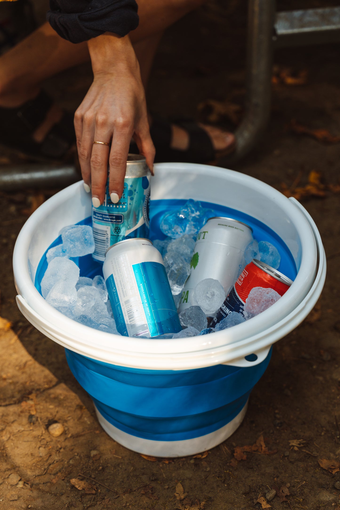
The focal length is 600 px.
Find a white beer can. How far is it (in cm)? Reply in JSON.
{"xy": [139, 289], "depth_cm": 56.6}
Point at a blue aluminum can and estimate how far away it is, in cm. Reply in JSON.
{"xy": [124, 210], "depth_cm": 63.9}
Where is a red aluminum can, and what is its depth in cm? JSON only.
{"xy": [249, 283], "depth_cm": 58.3}
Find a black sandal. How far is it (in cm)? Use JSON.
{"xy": [194, 148], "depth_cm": 99.7}
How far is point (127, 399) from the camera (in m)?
0.561
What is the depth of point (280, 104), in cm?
130.7
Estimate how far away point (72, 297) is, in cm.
59.5
